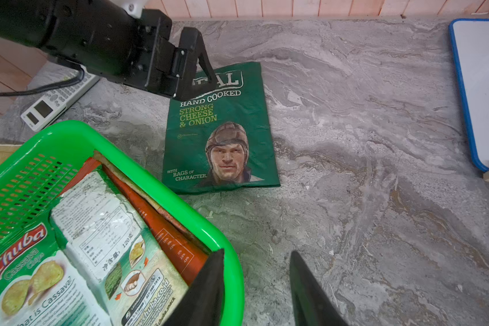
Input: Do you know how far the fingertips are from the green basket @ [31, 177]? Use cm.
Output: 39.3 cm.
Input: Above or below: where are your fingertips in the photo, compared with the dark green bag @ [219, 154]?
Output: Below.
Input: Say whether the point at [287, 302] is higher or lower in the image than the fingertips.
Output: Lower.
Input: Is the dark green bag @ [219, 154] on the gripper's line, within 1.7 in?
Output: No.
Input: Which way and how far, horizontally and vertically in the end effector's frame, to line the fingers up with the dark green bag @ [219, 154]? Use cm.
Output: 6.3 cm left, 6.2 cm down.
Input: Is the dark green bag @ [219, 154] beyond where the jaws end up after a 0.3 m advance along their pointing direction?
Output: No.
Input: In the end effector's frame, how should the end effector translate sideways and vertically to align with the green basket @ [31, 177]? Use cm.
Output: 34.1 cm left, 7.7 cm down.
